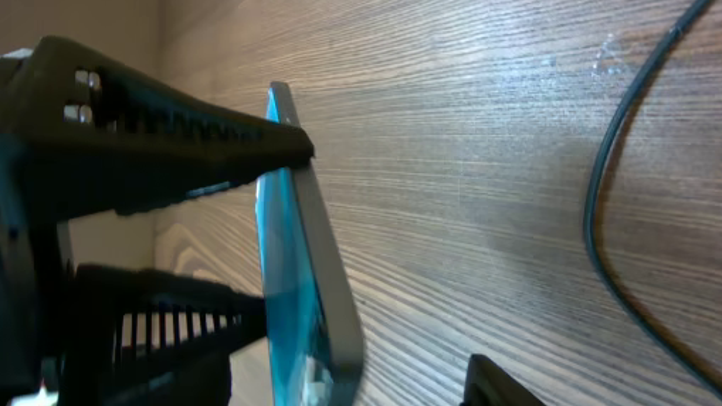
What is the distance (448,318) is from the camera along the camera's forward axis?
0.901ft

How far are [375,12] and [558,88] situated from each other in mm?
155

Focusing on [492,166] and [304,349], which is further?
[492,166]

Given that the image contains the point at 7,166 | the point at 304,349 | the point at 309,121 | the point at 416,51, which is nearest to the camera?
the point at 7,166

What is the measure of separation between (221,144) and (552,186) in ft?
0.539

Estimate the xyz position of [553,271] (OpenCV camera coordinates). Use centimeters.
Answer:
(9.2, 3.3, 22.3)

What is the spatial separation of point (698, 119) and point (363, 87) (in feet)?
0.683

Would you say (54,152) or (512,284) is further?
(512,284)

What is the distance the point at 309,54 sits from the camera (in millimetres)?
391

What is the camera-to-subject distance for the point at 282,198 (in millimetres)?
140

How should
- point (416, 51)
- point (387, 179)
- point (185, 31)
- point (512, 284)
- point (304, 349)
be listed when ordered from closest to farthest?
1. point (304, 349)
2. point (512, 284)
3. point (416, 51)
4. point (387, 179)
5. point (185, 31)

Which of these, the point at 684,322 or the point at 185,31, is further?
the point at 185,31

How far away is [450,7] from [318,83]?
0.141 metres

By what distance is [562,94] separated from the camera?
0.220m

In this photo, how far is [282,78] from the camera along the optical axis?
42.9 centimetres

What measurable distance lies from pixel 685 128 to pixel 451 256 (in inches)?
5.17

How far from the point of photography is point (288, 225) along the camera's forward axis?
0.132 m

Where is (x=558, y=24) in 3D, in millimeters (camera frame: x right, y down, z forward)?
(94, -85, 221)

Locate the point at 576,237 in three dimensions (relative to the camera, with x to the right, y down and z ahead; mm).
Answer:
(100, 16, 215)

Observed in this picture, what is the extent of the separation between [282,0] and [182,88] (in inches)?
11.70

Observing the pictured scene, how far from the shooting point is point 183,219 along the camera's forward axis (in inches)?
25.92

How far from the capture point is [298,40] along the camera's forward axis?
1.332 feet

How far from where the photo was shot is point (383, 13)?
318mm
